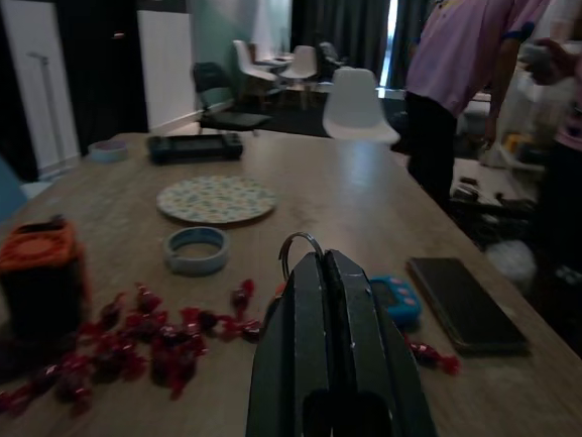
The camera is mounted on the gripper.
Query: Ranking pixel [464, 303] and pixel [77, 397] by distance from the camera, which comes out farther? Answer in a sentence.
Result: Checking pixel [464, 303] against pixel [77, 397], the farther from the camera turns out to be pixel [464, 303].
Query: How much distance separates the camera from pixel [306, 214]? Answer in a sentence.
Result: In this image, the depth of pixel [306, 214] is roughly 55.8 cm.
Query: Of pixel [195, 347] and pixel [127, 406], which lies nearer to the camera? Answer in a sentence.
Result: The nearer to the camera, of pixel [195, 347] and pixel [127, 406], is pixel [127, 406].
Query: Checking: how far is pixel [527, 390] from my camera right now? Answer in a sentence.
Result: The camera sees pixel [527, 390] at a depth of 29.2 cm.
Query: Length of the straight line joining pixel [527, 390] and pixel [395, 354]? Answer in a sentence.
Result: Measured point to point, pixel [527, 390] and pixel [395, 354] are 29.6 cm apart.
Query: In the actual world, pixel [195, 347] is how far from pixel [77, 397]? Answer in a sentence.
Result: The actual distance between pixel [195, 347] and pixel [77, 397] is close to 8.4 cm.
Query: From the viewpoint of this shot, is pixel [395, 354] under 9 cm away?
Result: yes
